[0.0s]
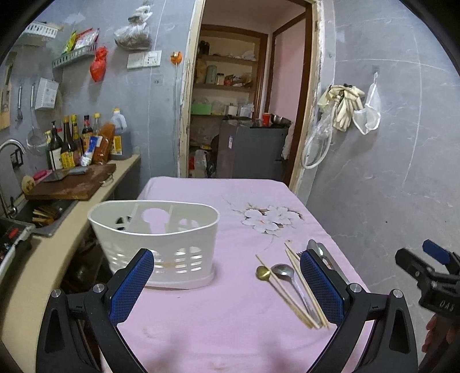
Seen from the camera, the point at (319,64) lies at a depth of 0.70 m.
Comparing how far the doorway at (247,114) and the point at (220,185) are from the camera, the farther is the doorway at (247,114).
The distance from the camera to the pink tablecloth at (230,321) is 0.21 m.
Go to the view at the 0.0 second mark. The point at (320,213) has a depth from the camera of 1.02 m.
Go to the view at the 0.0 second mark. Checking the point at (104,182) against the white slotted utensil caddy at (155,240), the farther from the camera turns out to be the point at (104,182).
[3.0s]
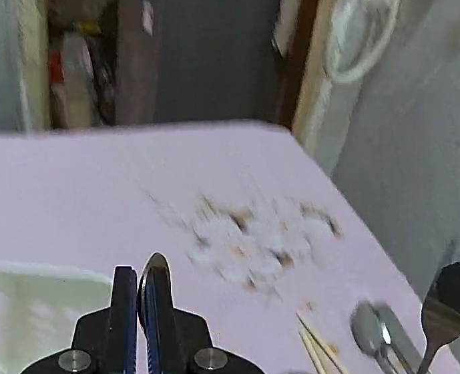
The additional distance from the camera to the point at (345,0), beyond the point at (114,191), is 0.45 m.
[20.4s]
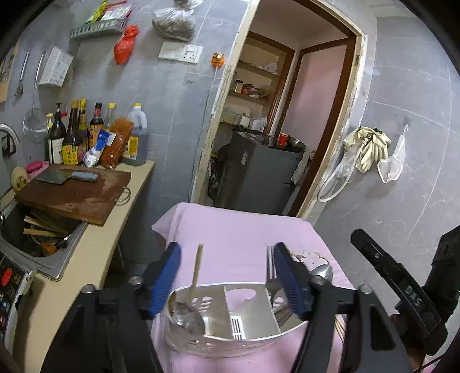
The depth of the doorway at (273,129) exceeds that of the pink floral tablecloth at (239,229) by 1.43 m.
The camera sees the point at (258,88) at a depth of 1.78 m.
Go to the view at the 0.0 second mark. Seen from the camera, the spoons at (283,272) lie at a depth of 0.29 m.
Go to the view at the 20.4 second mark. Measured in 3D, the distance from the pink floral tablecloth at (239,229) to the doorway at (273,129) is 1.78 m.
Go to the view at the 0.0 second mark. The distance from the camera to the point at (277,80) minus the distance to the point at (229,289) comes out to 1.23 m.
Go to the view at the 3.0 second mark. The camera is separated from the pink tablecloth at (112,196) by 0.45 m.
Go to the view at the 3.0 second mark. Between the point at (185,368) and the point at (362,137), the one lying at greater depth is the point at (362,137).
